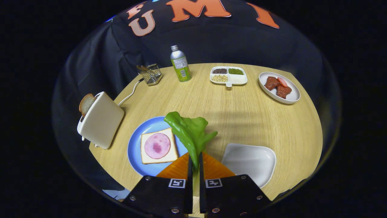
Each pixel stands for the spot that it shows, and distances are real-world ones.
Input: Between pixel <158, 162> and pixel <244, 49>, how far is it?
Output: 28.1 inches.
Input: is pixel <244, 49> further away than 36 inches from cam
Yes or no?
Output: No.
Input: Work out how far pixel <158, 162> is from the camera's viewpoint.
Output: 8.0 inches.
